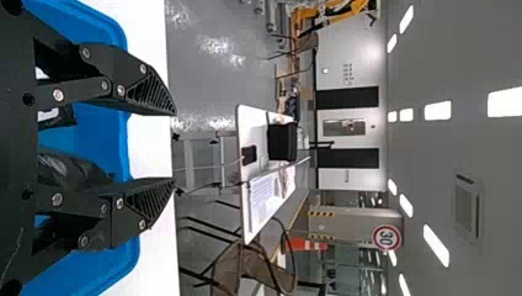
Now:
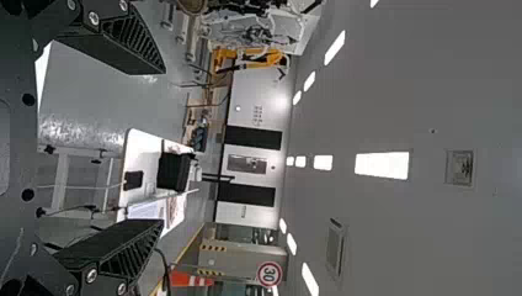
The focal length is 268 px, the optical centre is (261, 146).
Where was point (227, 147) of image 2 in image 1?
[320, 113]
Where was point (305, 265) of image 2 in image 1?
[427, 227]
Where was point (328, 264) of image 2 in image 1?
[457, 225]
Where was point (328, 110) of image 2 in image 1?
[437, 47]
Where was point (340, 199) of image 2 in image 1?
[467, 150]
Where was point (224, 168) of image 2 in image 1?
[320, 134]
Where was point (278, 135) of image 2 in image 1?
[374, 90]
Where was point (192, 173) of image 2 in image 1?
[300, 141]
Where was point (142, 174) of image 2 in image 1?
[255, 148]
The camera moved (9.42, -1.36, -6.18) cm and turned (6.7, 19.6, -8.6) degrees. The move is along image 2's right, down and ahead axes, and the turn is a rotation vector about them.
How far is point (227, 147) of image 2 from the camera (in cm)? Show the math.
In image 1: (320, 113)
Lens distortion: small
Corrected for the turn = (320, 113) rotated by (-6.7, -19.6, 8.6) degrees = (229, 147)
Parallax in x = 229 - 227 = 2 px, too small to triangulate
Depth ≈ 846.1 cm
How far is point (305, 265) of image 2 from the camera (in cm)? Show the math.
In image 1: (427, 227)
Lens distortion: small
Corrected for the turn = (427, 227) rotated by (-6.7, -19.6, 8.6) degrees = (309, 266)
Parallax in x = 309 - 305 = 4 px, too small to triangulate
Depth ≈ 554.2 cm
